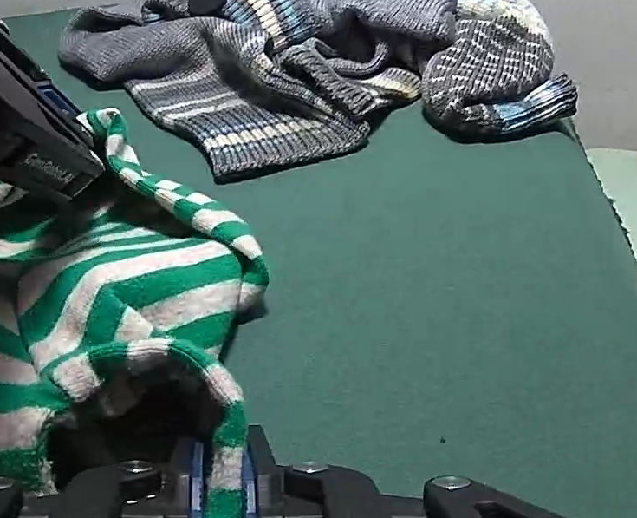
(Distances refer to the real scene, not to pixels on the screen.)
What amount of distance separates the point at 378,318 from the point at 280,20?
0.217 meters

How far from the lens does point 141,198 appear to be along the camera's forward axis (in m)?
0.228

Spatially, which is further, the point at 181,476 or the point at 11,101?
the point at 11,101

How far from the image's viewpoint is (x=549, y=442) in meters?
0.179

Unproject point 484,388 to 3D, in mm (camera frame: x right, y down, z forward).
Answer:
(53, 40, 196)

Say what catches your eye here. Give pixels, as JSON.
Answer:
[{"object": "sweater", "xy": [312, 36]}]

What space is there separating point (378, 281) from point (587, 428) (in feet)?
0.299

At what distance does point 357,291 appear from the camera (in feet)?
0.751

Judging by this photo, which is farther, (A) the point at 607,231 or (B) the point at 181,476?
(A) the point at 607,231

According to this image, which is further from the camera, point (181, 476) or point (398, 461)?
point (398, 461)

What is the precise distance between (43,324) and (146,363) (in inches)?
2.35

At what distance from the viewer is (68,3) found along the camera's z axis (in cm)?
51.0

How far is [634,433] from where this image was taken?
7.15 inches

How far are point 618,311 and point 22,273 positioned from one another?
0.215 m

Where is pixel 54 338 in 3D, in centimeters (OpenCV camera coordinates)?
(-8.0, 2.4, 18.4)

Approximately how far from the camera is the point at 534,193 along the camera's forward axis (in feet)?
0.919

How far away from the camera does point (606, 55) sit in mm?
528

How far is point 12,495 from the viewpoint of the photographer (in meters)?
0.078
